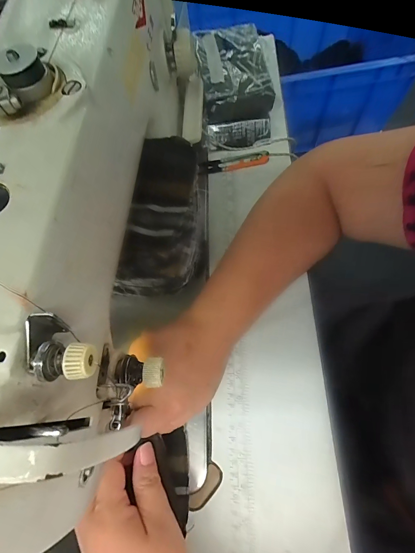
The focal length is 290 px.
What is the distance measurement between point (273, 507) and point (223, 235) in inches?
11.39

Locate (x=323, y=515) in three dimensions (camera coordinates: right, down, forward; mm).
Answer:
(102, 211, 252)

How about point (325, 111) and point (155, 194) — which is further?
point (325, 111)

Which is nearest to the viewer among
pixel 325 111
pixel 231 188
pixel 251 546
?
pixel 251 546

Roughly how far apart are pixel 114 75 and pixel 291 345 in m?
0.286

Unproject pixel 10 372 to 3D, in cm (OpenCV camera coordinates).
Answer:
(-7.6, 3.7, 11.0)

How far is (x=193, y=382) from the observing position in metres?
0.246

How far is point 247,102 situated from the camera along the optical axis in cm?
36.5

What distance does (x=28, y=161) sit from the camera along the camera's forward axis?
0.484 ft

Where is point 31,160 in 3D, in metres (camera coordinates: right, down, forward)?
(-0.091, -0.060, 0.148)

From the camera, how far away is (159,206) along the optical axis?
25.8cm

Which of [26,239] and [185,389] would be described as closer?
[26,239]

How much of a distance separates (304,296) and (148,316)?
0.178 m

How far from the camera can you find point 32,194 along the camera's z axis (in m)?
0.141

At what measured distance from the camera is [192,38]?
1.289ft

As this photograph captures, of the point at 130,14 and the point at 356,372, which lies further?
the point at 356,372

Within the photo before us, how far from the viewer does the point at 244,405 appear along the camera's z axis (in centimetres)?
29.3

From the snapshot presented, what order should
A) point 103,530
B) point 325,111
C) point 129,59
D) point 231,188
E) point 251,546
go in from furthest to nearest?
point 325,111 → point 231,188 → point 251,546 → point 129,59 → point 103,530

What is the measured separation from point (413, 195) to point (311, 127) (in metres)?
0.535

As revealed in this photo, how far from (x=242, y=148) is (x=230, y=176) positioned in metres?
0.045

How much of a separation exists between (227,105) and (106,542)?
0.444 m

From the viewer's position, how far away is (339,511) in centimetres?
25.1

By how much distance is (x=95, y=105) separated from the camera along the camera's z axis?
0.585ft
